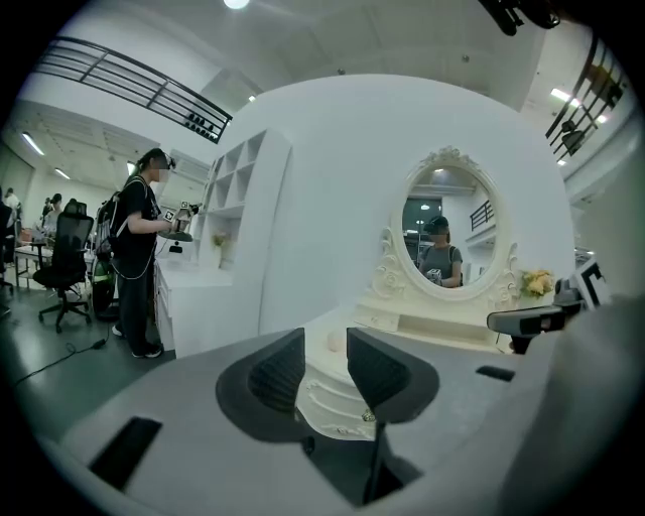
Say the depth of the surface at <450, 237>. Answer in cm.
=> Seen from the camera, the surface at <450, 237> lies at a depth of 56.8 cm.
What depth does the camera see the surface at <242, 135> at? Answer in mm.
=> Looking through the camera, the surface at <242, 135> is about 1572 mm away.
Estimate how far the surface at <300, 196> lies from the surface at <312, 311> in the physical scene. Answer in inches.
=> The actual distance between the surface at <312, 311> and the surface at <300, 196> is close to 28.8 in.
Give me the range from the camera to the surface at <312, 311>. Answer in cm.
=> The range from the camera to the surface at <312, 311> is 83.2 cm.
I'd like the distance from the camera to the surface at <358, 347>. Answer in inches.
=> The range from the camera to the surface at <358, 347> is 3.6 in.
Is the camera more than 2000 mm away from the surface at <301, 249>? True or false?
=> False
